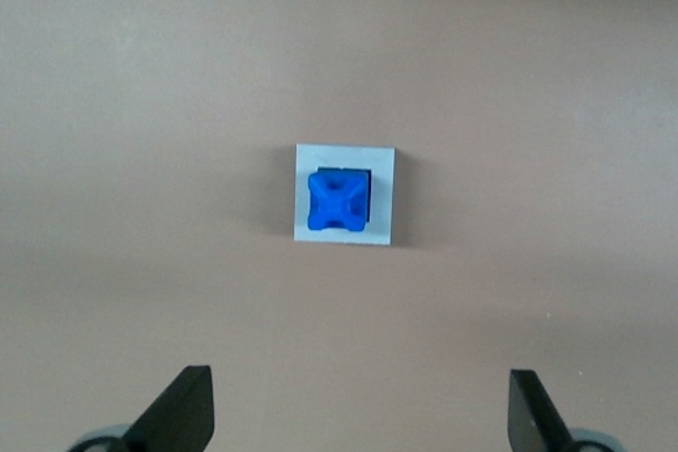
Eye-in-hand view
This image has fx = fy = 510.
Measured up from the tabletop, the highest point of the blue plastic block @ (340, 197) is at 0.142 m.
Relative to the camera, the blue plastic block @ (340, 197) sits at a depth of 0.406 m.
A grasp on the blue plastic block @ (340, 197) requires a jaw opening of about 0.047 m.
